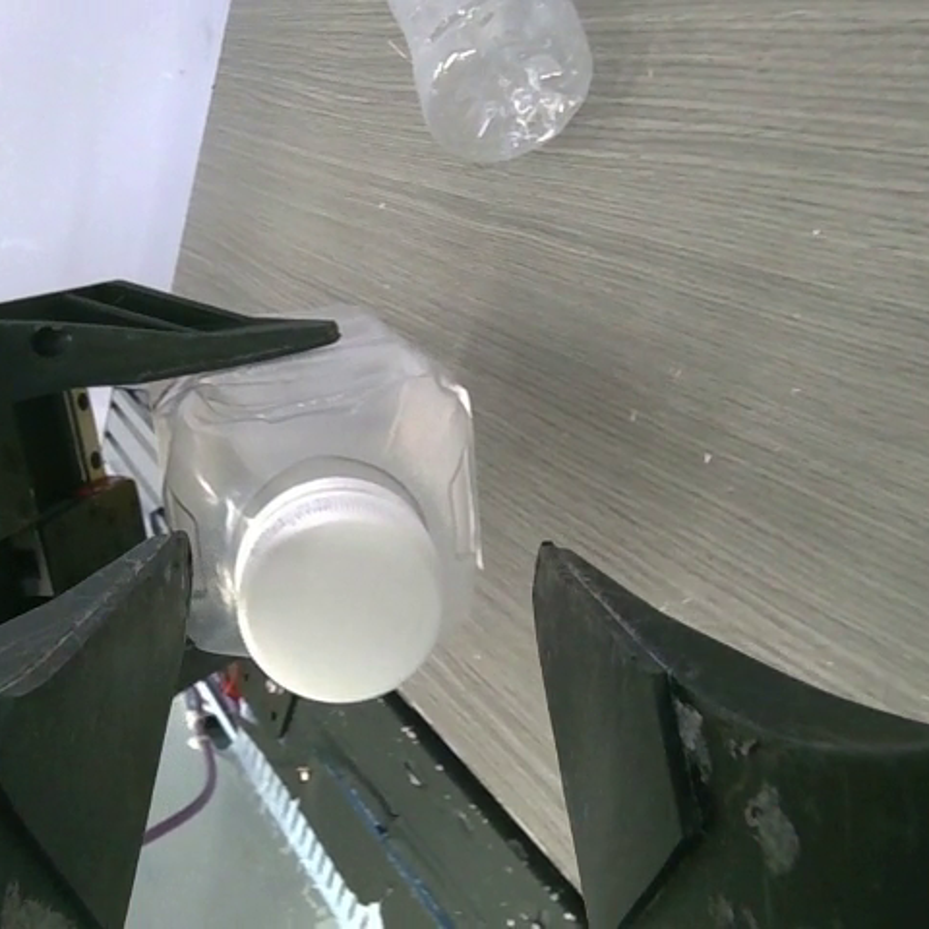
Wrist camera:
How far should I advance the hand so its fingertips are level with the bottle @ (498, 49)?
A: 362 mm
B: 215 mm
B
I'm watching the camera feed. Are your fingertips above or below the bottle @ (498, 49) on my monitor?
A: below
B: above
A
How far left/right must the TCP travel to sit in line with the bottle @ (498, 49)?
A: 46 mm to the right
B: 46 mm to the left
A
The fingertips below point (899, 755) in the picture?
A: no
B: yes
A
